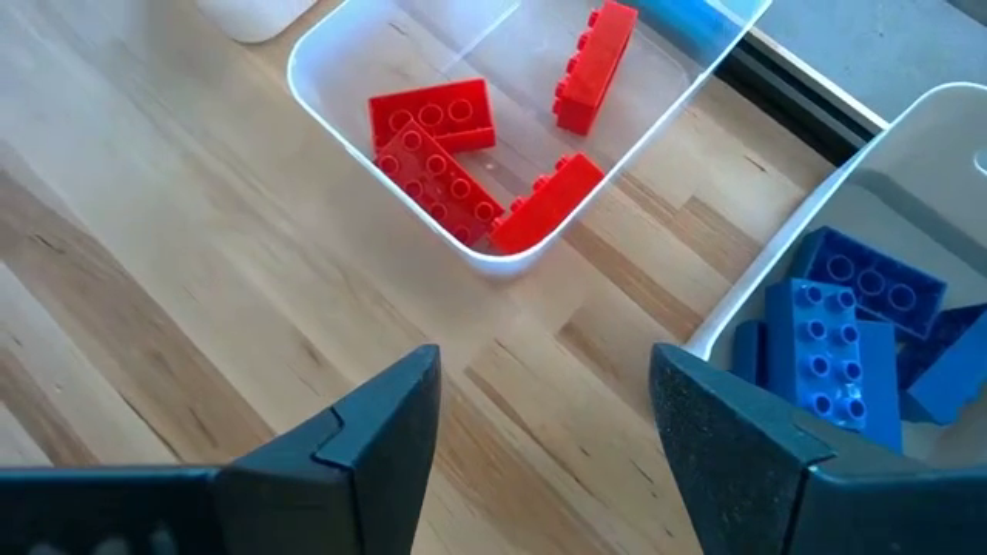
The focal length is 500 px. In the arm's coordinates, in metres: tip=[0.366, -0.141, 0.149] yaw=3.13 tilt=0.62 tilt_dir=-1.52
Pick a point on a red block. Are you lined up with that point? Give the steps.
Red block: pixel (580, 91)
Spot straight below the gripper: (536, 392)
Offset right in the image ≈ 0.024 m
Offset up in the image ≈ 0.152 m
Image right, in the arm's axes = (cos(yaw), sin(yaw)) = (cos(3.13), sin(3.13)) = (-1.000, 0.012)
Image up, in the arm's axes = (-sin(yaw), cos(yaw)) = (-0.012, -1.000)
Move = offset right × image right + offset up × image up = 0.024 × (-1.000, 0.012) + 0.152 × (-0.012, -1.000) = (-0.026, -0.152) m
New position = tip + move = (0.366, -0.141) + (-0.026, -0.152) = (0.340, -0.293) m
Distance to move = √((-0.026)² + (-0.152)²) = 0.154 m
Lined up (within 0.02 m)? 0.154 ≥ 0.02, so no
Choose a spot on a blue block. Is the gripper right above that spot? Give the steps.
Blue block: pixel (810, 309)
Spot straight below the gripper: (536, 392)
Offset right in the image ≈ 0.124 m
Offset up in the image ≈ 0.035 m
Image right, in the arm's axes = (cos(yaw), sin(yaw)) = (cos(3.13), sin(3.13)) = (-1.000, 0.012)
Image up, in the arm's axes = (-sin(yaw), cos(yaw)) = (-0.012, -1.000)
Move = offset right × image right + offset up × image up = 0.124 × (-1.000, 0.012) + 0.035 × (-0.012, -1.000) = (-0.124, -0.034) m
New position = tip + move = (0.366, -0.141) + (-0.124, -0.034) = (0.242, -0.175) m
Distance to move = √((-0.124)² + (-0.034)²) = 0.129 m
Lined up (within 0.02 m)? 0.129 ≥ 0.02, so no
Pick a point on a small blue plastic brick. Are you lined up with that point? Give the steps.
Small blue plastic brick: pixel (899, 293)
Spot straight below the gripper: (536, 392)
Offset right in the image ≈ 0.182 m
Offset up in the image ≈ 0.048 m
Image right, in the arm's axes = (cos(yaw), sin(yaw)) = (cos(3.13), sin(3.13)) = (-1.000, 0.012)
Image up, in the arm's axes = (-sin(yaw), cos(yaw)) = (-0.012, -1.000)
Move = offset right × image right + offset up × image up = 0.182 × (-1.000, 0.012) + 0.048 × (-0.012, -1.000) = (-0.183, -0.046) m
New position = tip + move = (0.366, -0.141) + (-0.183, -0.046) = (0.183, -0.187) m
Distance to move = √((-0.183)² + (-0.046)²) = 0.189 m
Lined up (within 0.02 m)? 0.189 ≥ 0.02, so no
